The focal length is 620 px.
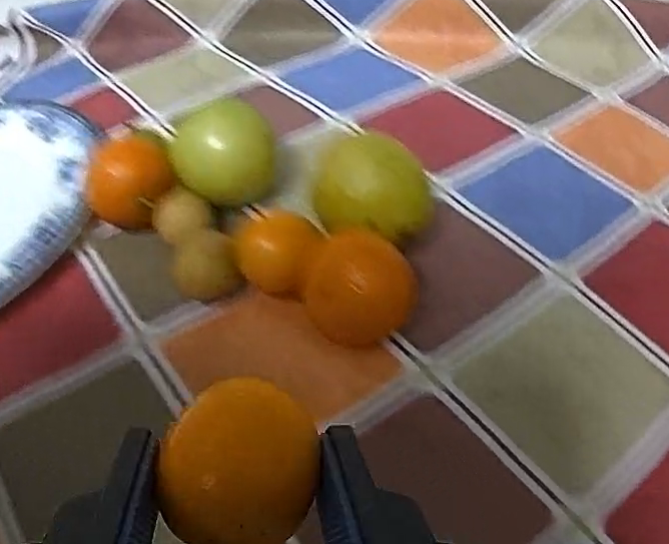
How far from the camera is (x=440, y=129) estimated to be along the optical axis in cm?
33.2

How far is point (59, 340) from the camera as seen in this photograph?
23.6cm

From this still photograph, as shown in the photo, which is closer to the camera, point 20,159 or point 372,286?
point 372,286

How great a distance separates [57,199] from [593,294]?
25.6 cm

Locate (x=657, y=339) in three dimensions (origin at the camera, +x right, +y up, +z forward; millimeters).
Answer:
(133, -26, 228)

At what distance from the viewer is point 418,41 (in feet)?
1.312

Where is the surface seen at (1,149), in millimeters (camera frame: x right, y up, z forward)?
(-204, 77, 338)

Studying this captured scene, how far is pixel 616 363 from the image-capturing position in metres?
0.221

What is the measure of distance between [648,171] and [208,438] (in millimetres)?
288

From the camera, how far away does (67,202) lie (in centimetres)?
28.3

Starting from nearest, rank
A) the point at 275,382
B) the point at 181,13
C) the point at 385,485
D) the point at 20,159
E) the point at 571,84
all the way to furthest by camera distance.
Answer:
the point at 385,485 → the point at 275,382 → the point at 20,159 → the point at 571,84 → the point at 181,13

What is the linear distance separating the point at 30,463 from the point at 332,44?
33.0cm

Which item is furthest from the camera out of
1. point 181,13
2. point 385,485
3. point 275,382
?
point 181,13

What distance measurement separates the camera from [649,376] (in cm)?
21.6

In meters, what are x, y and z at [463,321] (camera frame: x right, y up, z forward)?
(0.051, -0.019, 0.238)

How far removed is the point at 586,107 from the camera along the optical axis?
34.7cm

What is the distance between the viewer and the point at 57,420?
209 mm

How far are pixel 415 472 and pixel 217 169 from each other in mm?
151

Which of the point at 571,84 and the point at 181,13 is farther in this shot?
the point at 181,13

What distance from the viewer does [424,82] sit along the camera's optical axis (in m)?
0.370

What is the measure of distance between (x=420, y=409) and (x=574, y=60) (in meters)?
0.291
